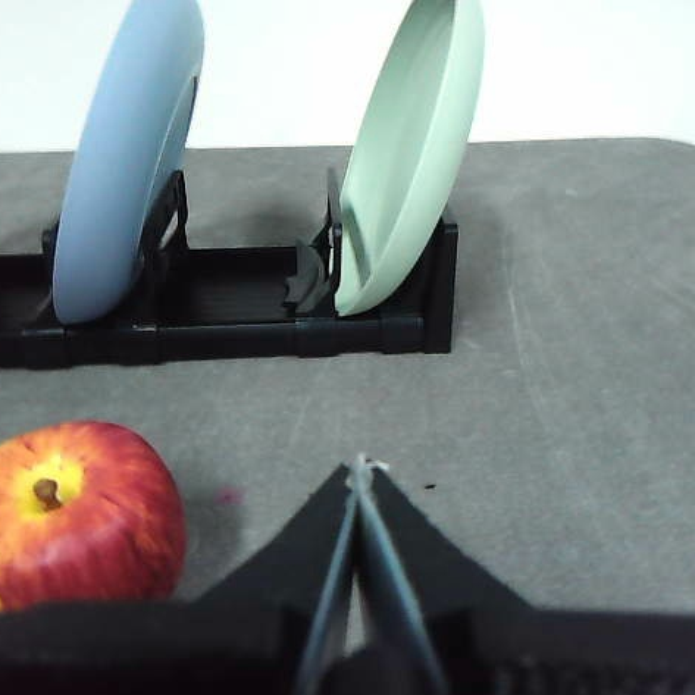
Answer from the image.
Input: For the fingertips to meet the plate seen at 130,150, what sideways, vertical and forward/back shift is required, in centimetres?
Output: left by 10.3, up by 4.9 and forward by 19.0
